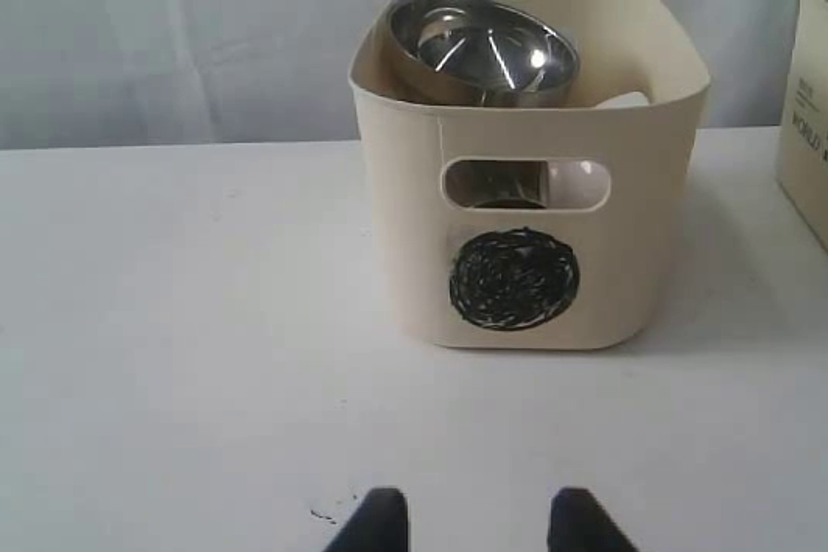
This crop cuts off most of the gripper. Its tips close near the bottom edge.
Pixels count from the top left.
**Question:** To center the gripper on the circle-marked bin @ (567,276), go left or right?
**Answer:** right

**Question:** How far is the shiny steel bowl @ (459,53) displaced sideways from the gripper fingers?
**Answer:** 8 mm to the left

**Question:** Need the vertical delta between the gripper's pointing axis and the shiny steel bowl @ (459,53) in tool coordinates.
**Answer:** 70 mm up

**Question:** By how much should the gripper move forward to bring its tips level with the circle-marked bin @ (567,276)?
**Answer:** ~274 mm

**Question:** The shiny steel bowl @ (459,53) — how far ahead of the fingertips along the approach axis?
**Answer:** ~413 mm

